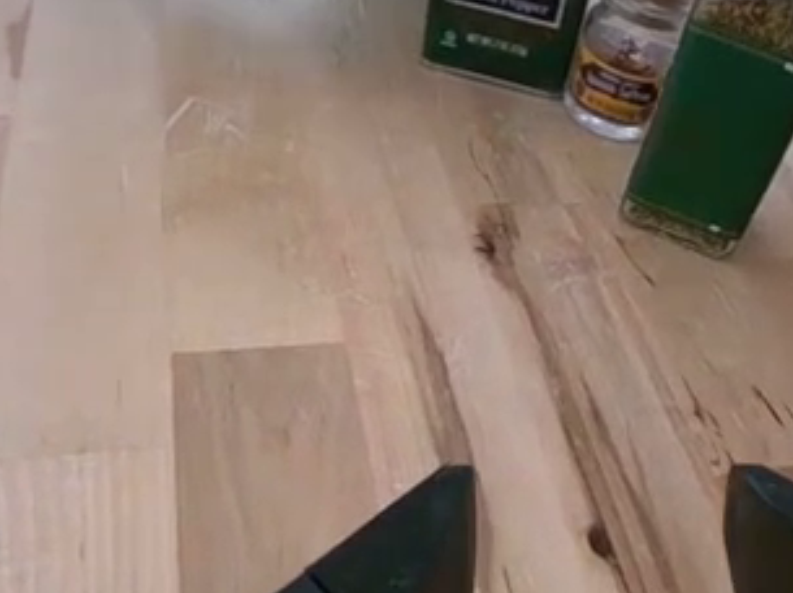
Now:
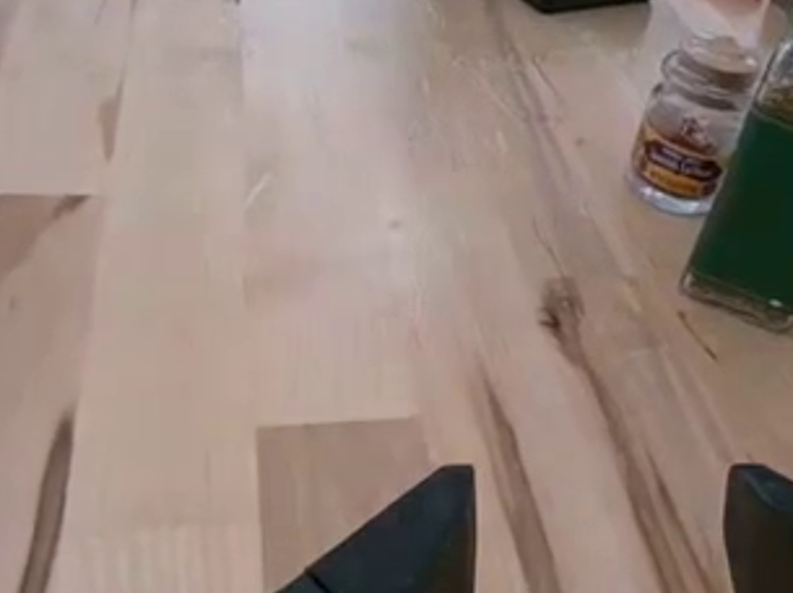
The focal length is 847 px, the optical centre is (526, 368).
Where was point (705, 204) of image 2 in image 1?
[643, 128]
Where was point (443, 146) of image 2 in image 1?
[375, 71]
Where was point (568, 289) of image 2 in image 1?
[503, 216]
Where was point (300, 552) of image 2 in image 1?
[217, 480]
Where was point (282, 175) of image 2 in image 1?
[203, 98]
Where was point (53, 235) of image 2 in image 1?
out of view
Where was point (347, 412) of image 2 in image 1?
[268, 338]
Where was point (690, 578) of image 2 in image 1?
[621, 500]
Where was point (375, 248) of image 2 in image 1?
[301, 173]
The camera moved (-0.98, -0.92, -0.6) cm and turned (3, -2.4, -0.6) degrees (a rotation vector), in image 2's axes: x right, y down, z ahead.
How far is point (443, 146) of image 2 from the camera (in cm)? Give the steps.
Same point in image 1: (375, 71)
Lens distortion: small
Without the rotation = (375, 71) rotated by (-3, 2.4, 0.6) degrees = (416, 120)
Parallax in x = 416 − 443 = -27 px
Pixels from centre = 416 − 526 = -110 px
Depth = (focal length × move right − pixels from centre × move ahead) / parallax = (847 × (-0.98) − (-110) × (-0.6)) / (-27) = (-830.06 − 66) / (-27) = -896.06 / (-27) = 33.2 cm
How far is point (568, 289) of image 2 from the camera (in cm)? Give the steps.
Same point in image 1: (503, 216)
Lens distortion: small
Without the rotation = (503, 216) rotated by (-3, 2.4, 0.6) degrees = (540, 261)
Parallax in x = 540 − 568 = -28 px
Pixels from centre = 540 − 526 = 14 px
Depth = (focal length × move right − pixels from centre × move ahead) / parallax = (847 × (-0.98) − 14 × (-0.6)) / (-28) = (-830.06 − (-8.4)) / (-28) = -821.66 / (-28) = 29.3 cm
